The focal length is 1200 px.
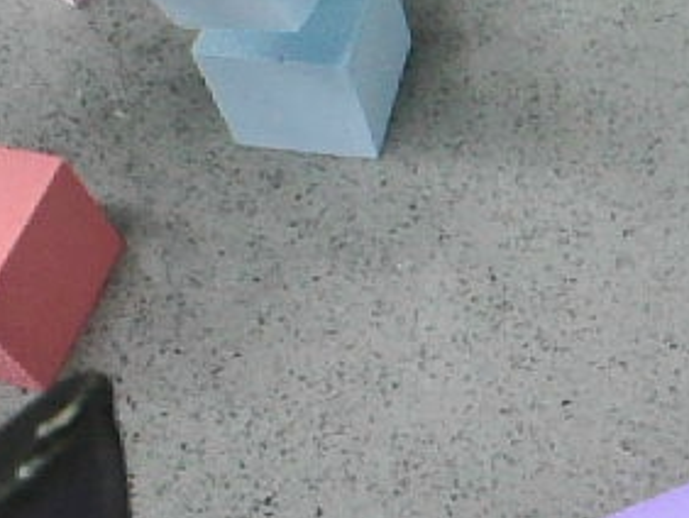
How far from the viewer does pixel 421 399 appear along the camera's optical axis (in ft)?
1.385

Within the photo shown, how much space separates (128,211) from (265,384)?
0.319ft

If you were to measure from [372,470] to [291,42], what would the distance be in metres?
0.150

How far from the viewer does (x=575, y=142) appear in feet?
1.511

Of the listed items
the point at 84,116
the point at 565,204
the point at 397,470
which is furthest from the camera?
the point at 84,116

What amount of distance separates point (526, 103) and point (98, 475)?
15.00 inches

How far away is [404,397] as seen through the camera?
1.391ft

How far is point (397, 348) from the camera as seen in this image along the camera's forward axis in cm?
43.3

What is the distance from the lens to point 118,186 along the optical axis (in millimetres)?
493

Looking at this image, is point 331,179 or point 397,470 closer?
point 397,470

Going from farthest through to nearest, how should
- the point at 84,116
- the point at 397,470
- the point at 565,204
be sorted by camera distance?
the point at 84,116 > the point at 565,204 > the point at 397,470

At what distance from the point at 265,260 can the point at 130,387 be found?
6.4cm

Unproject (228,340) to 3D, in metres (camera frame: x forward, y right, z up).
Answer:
(0.449, -0.041, -0.029)

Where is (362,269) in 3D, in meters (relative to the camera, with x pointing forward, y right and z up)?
(0.452, 0.007, -0.004)

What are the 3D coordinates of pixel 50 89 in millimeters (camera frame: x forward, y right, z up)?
(526, -123, 72)

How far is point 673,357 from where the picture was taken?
0.409 m

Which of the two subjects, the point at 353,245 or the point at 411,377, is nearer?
the point at 411,377

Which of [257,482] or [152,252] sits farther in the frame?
[152,252]

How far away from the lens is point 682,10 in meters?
0.482

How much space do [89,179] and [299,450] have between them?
0.491ft

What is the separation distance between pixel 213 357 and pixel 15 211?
85 mm

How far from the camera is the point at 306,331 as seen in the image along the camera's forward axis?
1.457 feet

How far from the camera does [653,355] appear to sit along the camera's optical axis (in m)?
0.411
